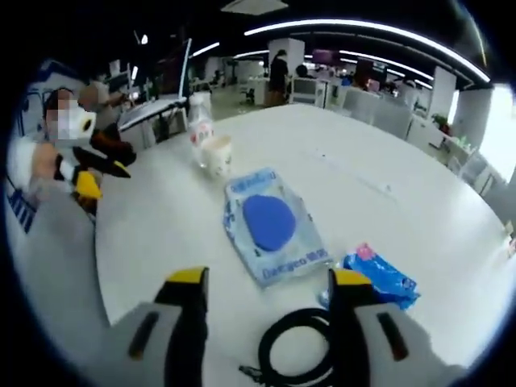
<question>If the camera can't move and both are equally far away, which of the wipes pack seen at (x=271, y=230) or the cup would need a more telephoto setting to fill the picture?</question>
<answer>The cup</answer>
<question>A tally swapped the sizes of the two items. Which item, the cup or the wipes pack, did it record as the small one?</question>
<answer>The wipes pack</answer>
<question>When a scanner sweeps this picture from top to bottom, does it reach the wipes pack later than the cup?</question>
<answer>Yes</answer>
